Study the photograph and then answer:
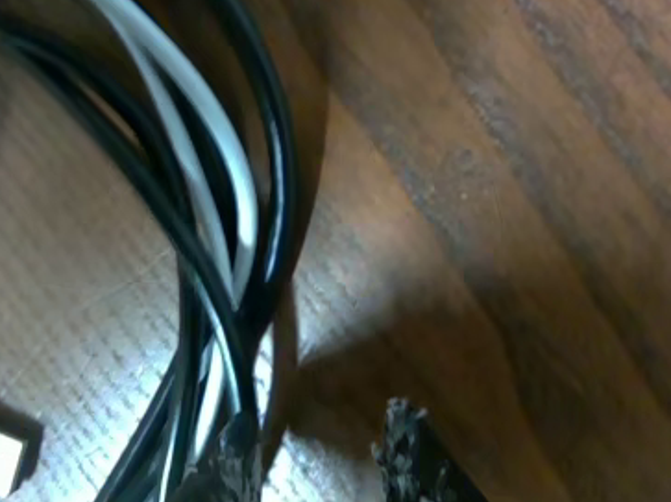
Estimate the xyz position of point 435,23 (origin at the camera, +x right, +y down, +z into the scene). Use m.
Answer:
(0.015, -0.035, 0.093)

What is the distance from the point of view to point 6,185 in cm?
11.2

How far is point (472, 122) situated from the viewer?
93 mm

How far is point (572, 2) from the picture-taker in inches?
3.50

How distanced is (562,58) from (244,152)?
51 millimetres

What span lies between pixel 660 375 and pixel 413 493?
0.143ft

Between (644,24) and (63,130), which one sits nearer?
(644,24)

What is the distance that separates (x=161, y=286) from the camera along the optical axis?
0.107 meters

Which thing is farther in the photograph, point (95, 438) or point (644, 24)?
point (95, 438)

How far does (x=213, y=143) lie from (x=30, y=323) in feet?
0.172

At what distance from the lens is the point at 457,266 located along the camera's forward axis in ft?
0.315

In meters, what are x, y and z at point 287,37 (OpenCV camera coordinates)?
(-0.008, -0.035, 0.098)

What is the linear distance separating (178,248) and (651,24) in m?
0.079

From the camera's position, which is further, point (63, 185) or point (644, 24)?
point (63, 185)

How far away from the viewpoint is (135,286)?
10.8 cm

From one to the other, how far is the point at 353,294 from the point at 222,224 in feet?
0.082

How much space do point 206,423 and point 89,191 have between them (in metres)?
0.047

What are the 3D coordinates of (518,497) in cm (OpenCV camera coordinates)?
(2.9, 4.0, 9.7)

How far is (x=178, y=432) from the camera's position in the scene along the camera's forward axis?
0.102 m

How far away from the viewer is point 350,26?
0.096 m

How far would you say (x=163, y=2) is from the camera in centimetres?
10.2
